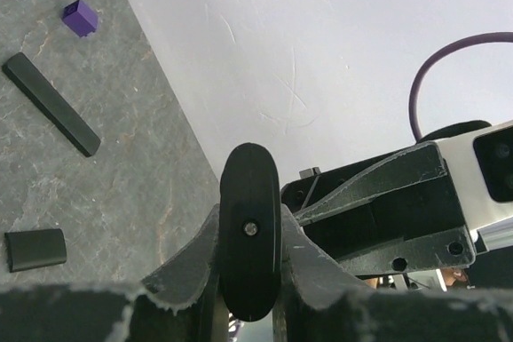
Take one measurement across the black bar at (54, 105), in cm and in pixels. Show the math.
Actual span ≈ 15.1 cm
Endpoints: (9, 58), (96, 149)
Span in the image = √((96 - 9)² + (149 - 58)²) = 126 px
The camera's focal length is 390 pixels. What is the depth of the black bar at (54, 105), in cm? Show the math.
Distance from the camera = focal length · actual span / span in the image = 390 · 15.1 / 126 = 46.7 cm
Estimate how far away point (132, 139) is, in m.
0.637
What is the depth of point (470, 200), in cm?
22.5
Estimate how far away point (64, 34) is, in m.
0.565
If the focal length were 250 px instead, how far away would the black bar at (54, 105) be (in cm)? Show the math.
Distance from the camera = focal length · actual span / span in the image = 250 · 15.1 / 126 = 30.0 cm
